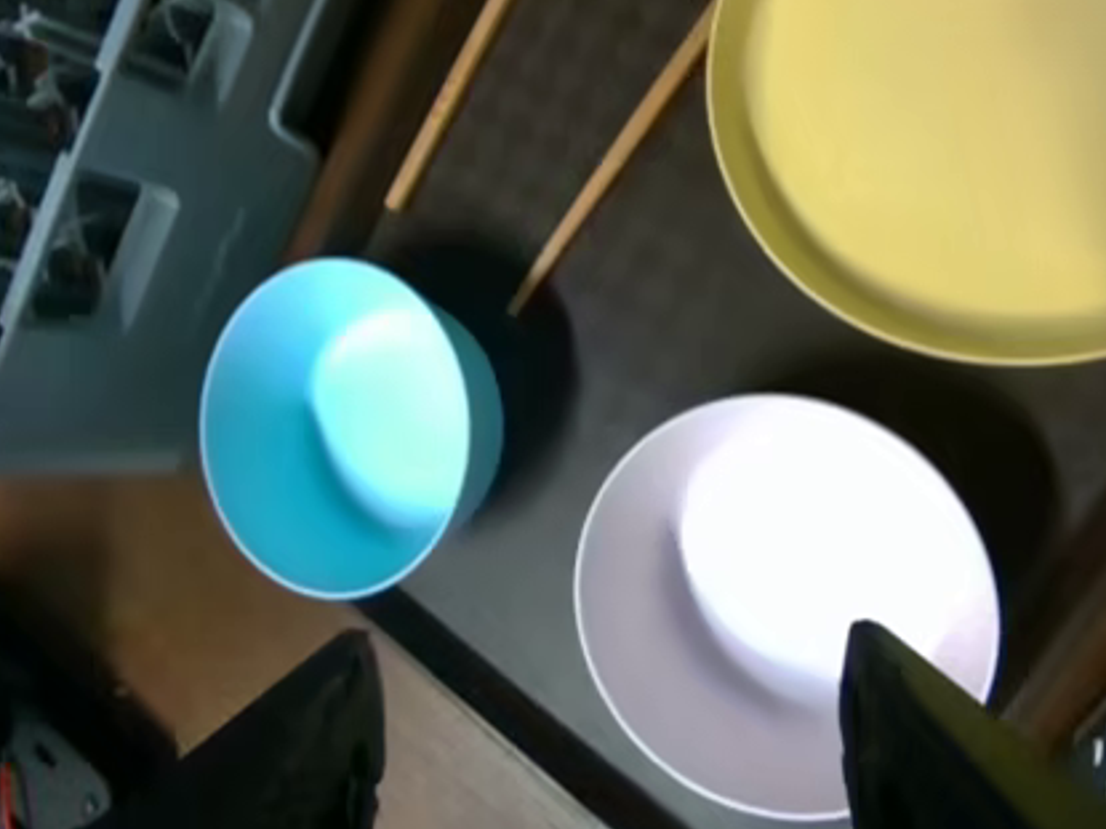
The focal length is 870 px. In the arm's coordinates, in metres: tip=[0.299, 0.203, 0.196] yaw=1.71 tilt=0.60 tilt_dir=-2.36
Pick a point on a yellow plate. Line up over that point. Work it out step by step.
Yellow plate: at (1062, 107)
Spot straight below the gripper: (831, 521)
Offset right in the picture ≈ 0.067 m
Offset up in the picture ≈ 0.127 m
Picture right, in the arm's axes = (cos(yaw), sin(yaw)) = (cos(1.71), sin(1.71)) = (-0.139, 0.990)
Picture up, in the arm's axes = (-sin(yaw), cos(yaw)) = (-0.990, -0.139)
Move = offset right * picture right + offset up * picture up = 0.067 * (-0.139, 0.990) + 0.127 * (-0.990, -0.139) = (-0.135, 0.049) m
Goal = tip + move = (0.299, 0.203) + (-0.135, 0.049) = (0.164, 0.252) m
Length of the move = sqrt((-0.135)^2 + 0.049^2) = 0.144 m
Lined up before moving (within 0.02 m)? 0.144 >= 0.02, so no
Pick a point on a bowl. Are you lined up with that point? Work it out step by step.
Bowl: at (350, 401)
Spot straight below the gripper: (831, 521)
Offset right in the picture ≈ -0.191 m
Offset up in the picture ≈ 0.039 m
Picture right, in the arm's axes = (cos(yaw), sin(yaw)) = (cos(1.71), sin(1.71)) = (-0.139, 0.990)
Picture up, in the arm's axes = (-sin(yaw), cos(yaw)) = (-0.990, -0.139)
Move = offset right * picture right + offset up * picture up = -0.191 * (-0.139, 0.990) + 0.039 * (-0.990, -0.139) = (-0.012, -0.195) m
Goal = tip + move = (0.299, 0.203) + (-0.012, -0.195) = (0.287, 0.008) m
Length of the move = sqrt((-0.012)^2 + (-0.195)^2) = 0.195 m
Lined up (within 0.02 m)? 0.195 >= 0.02, so no
